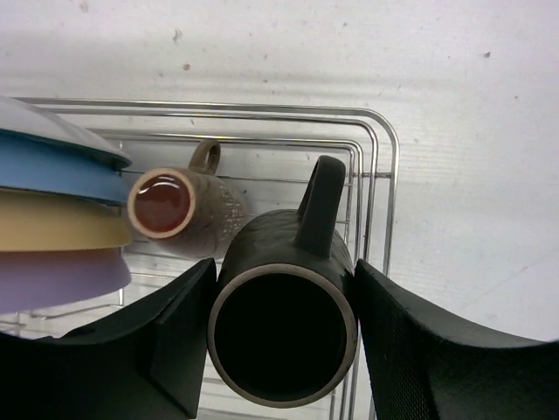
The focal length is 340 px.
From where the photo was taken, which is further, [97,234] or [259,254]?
[97,234]

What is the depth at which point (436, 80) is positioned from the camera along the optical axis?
0.273m

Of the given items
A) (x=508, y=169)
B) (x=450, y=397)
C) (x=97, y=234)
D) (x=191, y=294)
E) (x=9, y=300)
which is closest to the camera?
(x=450, y=397)

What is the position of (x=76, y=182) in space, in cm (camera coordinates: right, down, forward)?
(-11.3, -1.8, 18.3)

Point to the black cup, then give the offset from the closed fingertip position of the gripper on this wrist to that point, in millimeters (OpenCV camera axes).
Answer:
[297,241], offset (5, -8, -22)

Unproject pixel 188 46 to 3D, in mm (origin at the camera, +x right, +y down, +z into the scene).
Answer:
(-84, -144, 292)

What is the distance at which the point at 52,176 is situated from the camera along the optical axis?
0.558 ft

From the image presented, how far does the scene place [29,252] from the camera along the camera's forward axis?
0.573ft

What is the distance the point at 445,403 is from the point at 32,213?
0.191 metres

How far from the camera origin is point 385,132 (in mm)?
282

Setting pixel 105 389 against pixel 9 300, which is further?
pixel 9 300

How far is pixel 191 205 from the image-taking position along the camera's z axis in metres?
0.193

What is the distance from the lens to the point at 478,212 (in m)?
0.281

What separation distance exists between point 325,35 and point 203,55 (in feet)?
0.343

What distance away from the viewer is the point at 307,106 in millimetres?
287

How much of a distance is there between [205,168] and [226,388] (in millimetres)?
216

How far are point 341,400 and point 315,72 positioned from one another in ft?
0.960

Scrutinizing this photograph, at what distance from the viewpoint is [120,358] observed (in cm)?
6.6
